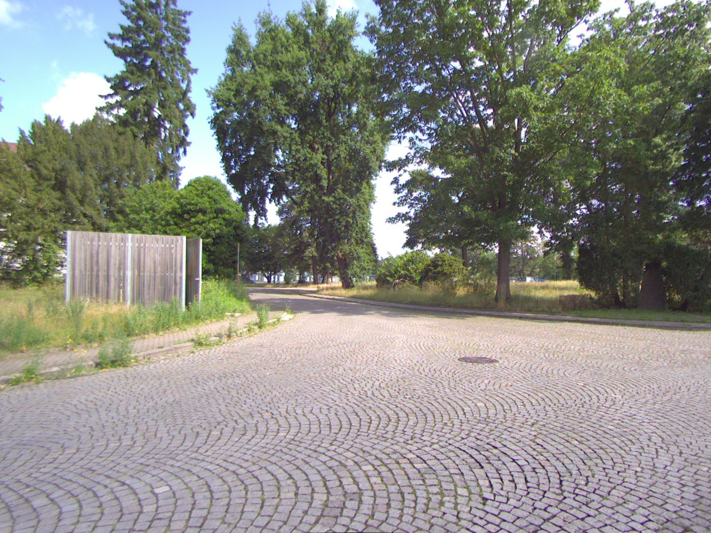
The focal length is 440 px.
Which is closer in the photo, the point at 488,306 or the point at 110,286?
the point at 110,286

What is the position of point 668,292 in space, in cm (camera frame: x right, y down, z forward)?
(1605, 126, 2233)

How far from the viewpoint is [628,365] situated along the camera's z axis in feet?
24.8

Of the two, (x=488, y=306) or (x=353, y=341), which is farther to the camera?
(x=488, y=306)

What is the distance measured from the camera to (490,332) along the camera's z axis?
12.2m

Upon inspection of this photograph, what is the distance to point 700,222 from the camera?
19755 millimetres

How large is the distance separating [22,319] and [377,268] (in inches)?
1216

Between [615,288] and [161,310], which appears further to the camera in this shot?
[615,288]

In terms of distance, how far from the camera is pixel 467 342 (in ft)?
34.4

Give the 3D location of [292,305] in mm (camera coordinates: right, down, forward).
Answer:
(-3317, 1967, 22955)

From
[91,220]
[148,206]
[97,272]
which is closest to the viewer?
[97,272]

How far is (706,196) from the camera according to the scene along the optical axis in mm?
20299

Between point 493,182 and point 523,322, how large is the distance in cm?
736

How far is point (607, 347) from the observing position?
9852 mm

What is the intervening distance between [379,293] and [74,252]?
1932cm

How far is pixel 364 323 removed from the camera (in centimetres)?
1430

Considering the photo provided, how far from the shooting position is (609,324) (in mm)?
14569

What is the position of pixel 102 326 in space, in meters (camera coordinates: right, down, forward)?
(-5.91, 1.35, 10.23)

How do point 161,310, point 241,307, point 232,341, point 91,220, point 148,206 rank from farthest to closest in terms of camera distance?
point 91,220
point 148,206
point 241,307
point 161,310
point 232,341

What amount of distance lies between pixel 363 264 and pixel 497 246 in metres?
23.1

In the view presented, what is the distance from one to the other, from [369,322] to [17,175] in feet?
76.8

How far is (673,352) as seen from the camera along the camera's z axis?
29.8 ft

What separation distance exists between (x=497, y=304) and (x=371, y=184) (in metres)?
23.7
